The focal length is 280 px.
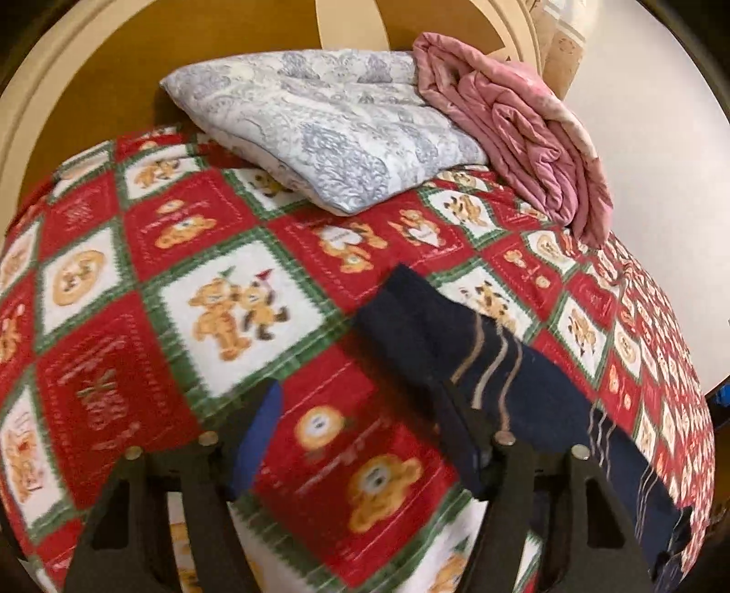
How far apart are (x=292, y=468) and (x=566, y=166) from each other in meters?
0.539

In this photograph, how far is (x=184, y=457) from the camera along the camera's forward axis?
0.063 metres

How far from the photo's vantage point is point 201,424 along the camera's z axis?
99mm

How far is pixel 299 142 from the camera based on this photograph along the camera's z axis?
16.4cm

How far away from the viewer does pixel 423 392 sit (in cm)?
13.1

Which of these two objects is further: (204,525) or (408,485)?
(408,485)

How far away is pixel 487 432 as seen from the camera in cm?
7.5

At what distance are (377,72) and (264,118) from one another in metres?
0.313

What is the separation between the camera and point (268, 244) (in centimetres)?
16.5

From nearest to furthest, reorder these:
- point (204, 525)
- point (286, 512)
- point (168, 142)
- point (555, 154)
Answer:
1. point (204, 525)
2. point (286, 512)
3. point (168, 142)
4. point (555, 154)

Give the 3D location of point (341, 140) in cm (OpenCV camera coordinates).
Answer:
(-1.1, -12.3, 17.4)

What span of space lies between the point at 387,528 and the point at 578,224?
0.546m

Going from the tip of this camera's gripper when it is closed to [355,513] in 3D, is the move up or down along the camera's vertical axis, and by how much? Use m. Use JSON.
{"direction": "down", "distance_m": 0.049}

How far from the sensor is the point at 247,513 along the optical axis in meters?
0.083

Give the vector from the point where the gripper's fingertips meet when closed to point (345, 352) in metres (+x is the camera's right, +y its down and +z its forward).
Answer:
(-0.005, -0.015, 0.008)

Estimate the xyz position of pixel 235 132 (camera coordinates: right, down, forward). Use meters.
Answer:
(-0.097, -0.143, 0.174)

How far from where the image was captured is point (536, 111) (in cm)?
29.4

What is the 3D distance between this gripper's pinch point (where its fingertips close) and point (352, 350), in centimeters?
1.8

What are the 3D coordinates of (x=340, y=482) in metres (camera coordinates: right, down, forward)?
(-0.007, 0.071, 0.101)

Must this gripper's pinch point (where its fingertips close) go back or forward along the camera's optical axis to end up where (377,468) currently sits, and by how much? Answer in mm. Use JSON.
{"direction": "back", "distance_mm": 22}

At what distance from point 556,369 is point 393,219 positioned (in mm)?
178

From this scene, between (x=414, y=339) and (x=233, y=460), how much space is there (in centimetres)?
10.7

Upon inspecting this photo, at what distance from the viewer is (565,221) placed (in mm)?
363

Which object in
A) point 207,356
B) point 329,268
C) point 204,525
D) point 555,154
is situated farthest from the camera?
point 555,154

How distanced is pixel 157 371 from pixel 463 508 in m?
0.158

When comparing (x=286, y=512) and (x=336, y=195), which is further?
(x=336, y=195)

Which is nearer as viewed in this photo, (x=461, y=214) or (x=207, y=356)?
(x=207, y=356)
